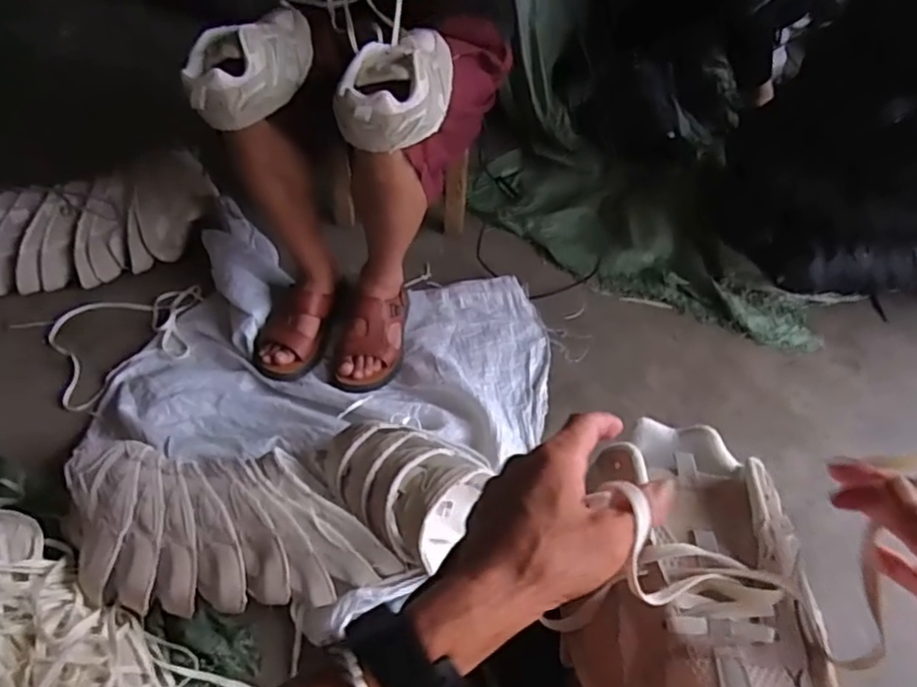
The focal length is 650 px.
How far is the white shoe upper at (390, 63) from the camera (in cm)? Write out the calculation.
Opposite edges: (402, 33), (401, 149)
Real size ≈ 16.5 cm
Size in the image = √((402 − 401)² + (149 − 33)²) = 116 px
Depth = focal length × real size ÷ size in the image = 650 × 16.5 ÷ 116 = 92.5 cm
